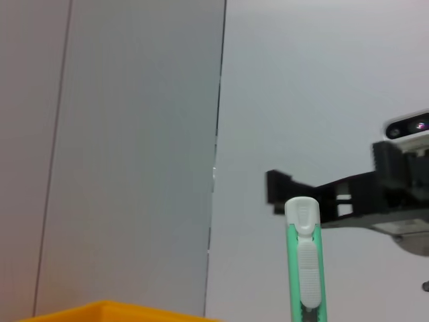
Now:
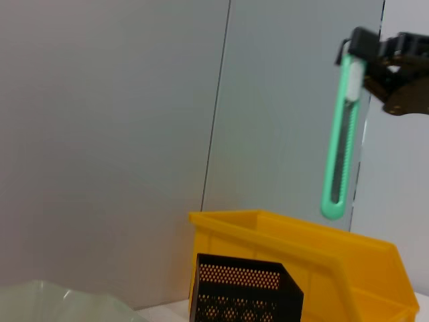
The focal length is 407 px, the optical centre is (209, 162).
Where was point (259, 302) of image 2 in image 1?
out of view
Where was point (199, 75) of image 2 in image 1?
[26, 160]
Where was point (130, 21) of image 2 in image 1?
out of view
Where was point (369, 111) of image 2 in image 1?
[215, 179]
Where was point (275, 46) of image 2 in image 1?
[116, 125]
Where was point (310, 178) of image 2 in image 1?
[162, 252]
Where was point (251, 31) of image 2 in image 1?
[88, 111]
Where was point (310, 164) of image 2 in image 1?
[161, 238]
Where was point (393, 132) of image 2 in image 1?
[236, 198]
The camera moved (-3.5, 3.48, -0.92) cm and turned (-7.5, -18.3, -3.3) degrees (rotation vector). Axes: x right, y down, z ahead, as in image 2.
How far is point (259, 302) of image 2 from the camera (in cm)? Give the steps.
Same point in image 1: out of view, so can't triangulate
Depth by eye ~ 27.3 cm
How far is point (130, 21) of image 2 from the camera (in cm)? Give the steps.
Same point in image 1: out of view, so can't triangulate
Depth by eye ~ 42.5 cm
